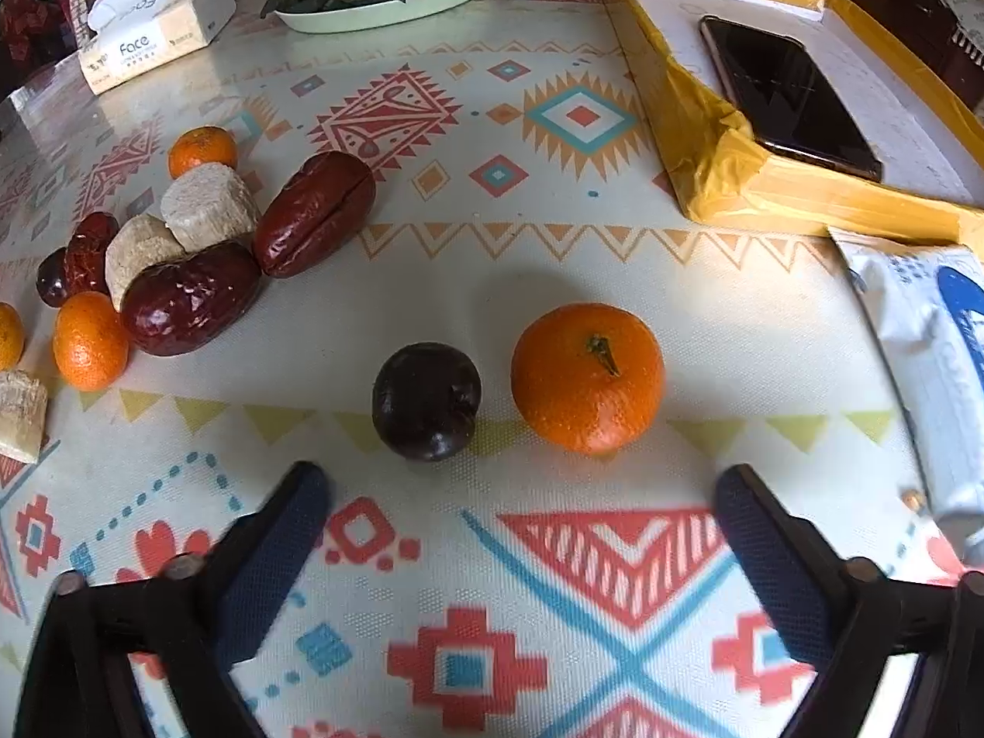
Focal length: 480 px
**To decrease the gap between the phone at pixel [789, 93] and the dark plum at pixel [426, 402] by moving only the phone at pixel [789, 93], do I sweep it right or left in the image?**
left

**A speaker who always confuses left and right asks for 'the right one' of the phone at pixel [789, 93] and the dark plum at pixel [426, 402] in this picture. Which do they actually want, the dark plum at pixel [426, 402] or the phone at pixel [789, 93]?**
the dark plum

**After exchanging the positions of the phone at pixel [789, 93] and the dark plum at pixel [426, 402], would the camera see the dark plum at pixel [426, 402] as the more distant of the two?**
yes

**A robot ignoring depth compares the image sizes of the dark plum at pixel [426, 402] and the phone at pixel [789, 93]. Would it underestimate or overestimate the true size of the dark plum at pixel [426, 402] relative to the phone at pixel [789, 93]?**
overestimate

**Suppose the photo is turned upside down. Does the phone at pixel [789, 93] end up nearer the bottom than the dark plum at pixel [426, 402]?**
yes

